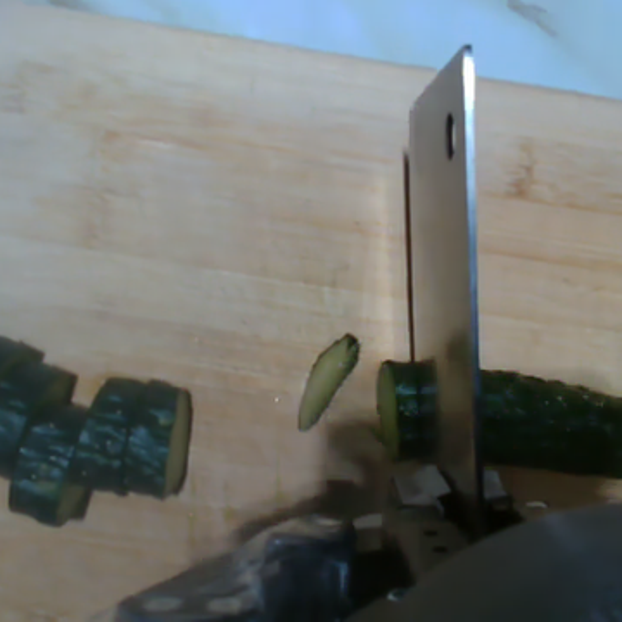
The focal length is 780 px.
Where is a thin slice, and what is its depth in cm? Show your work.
Position in the image: (327, 380)
Endpoints: (298, 417), (355, 335)
Span in pixels = √((355 - 298)² + (417 - 335)²) = 100 px
Actual span ≈ 3.4 cm
Distance = focal length · actual span / span in pixels = 780 · 3.4 / 100 = 26.5 cm
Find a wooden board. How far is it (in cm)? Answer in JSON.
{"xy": [177, 190], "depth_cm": 26.4}
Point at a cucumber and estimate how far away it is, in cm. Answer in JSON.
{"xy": [560, 424], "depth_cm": 22.5}
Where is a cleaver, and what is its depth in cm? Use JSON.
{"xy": [439, 260], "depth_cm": 17.7}
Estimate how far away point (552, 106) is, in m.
0.27
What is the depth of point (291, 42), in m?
0.28
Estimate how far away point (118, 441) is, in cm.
23.0
